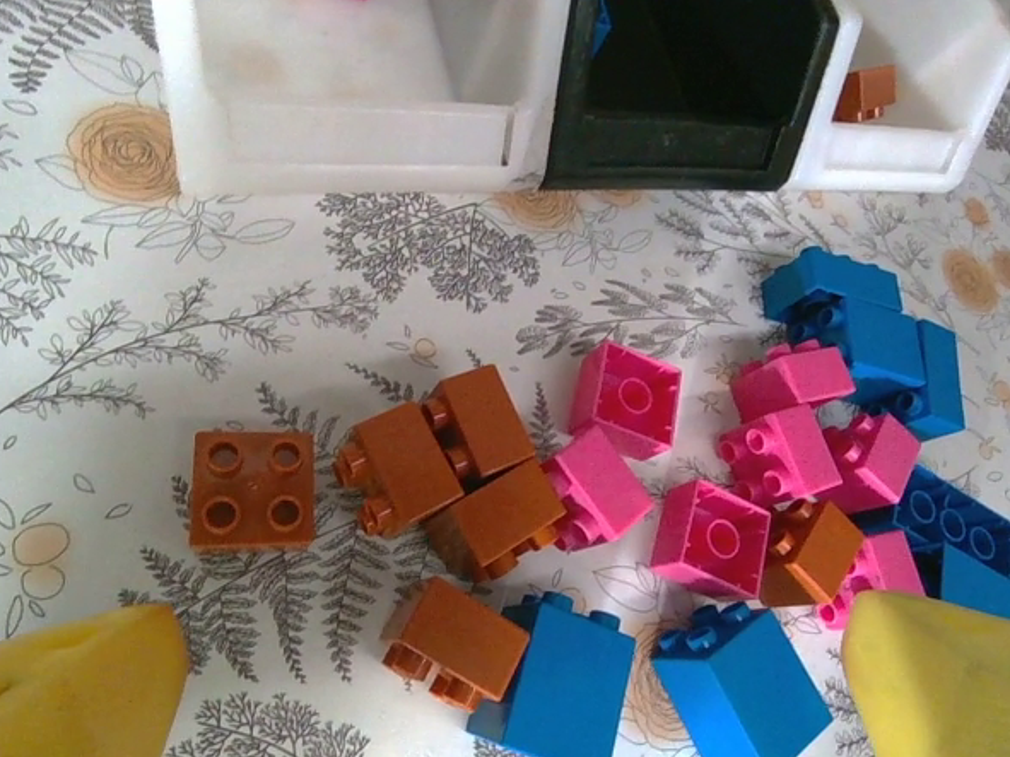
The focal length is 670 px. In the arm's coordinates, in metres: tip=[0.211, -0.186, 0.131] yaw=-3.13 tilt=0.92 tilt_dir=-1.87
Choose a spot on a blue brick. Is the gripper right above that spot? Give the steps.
Blue brick: at (739, 686)
Where the gripper would land: (363, 655)
Error right in the picture ≈ 0.106 m
Error up in the picture ≈ -0.009 m
Picture right, in the arm's axes = (cos(yaw), sin(yaw)) = (cos(-3.13), sin(-3.13)) = (-1.000, -0.012)
Picture up, in the arm's axes = (-sin(yaw), cos(yaw)) = (0.012, -1.000)
Move = error right · picture right + error up · picture up = 0.106 · (-1.000, -0.012) + (-0.009) · (0.012, -1.000) = (-0.106, 0.008) m
New position = tip + move = (0.211, -0.186) + (-0.106, 0.008) = (0.105, -0.178) m
Length of the move = √((-0.106)² + 0.008²) = 0.106 m
Lined up (within 0.02 m)? 0.106 ≥ 0.02, so no
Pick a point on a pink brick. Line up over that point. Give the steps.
Pink brick: at (628, 392)
Where the gripper would land: (363, 655)
Error right in the picture ≈ 0.083 m
Error up in the picture ≈ 0.086 m
Picture right, in the arm's axes = (cos(yaw), sin(yaw)) = (cos(-3.13), sin(-3.13)) = (-1.000, -0.012)
Picture up, in the arm's axes = (-sin(yaw), cos(yaw)) = (0.012, -1.000)
Move = error right · picture right + error up · picture up = 0.083 · (-1.000, -0.012) + 0.086 · (0.012, -1.000) = (-0.082, -0.087) m
New position = tip + move = (0.211, -0.186) + (-0.082, -0.087) = (0.129, -0.273) m
Length of the move = √((-0.082)² + (-0.087)²) = 0.120 m
Lined up before moving (within 0.02 m)? 0.120 ≥ 0.02, so no
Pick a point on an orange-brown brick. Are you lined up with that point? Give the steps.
Orange-brown brick: at (252, 491)
Where the gripper would land: (363, 655)
Error right in the picture ≈ -0.038 m
Error up in the picture ≈ 0.040 m
Picture right, in the arm's axes = (cos(yaw), sin(yaw)) = (cos(-3.13), sin(-3.13)) = (-1.000, -0.012)
Picture up, in the arm's axes = (-sin(yaw), cos(yaw)) = (0.012, -1.000)
Move = error right · picture right + error up · picture up = -0.038 · (-1.000, -0.012) + 0.040 · (0.012, -1.000) = (0.038, -0.040) m
New position = tip + move = (0.211, -0.186) + (0.038, -0.040) = (0.249, -0.226) m
Length of the move = √(0.038² + (-0.040)²) = 0.055 m
Lined up (within 0.02 m)? 0.055 ≥ 0.02, so no
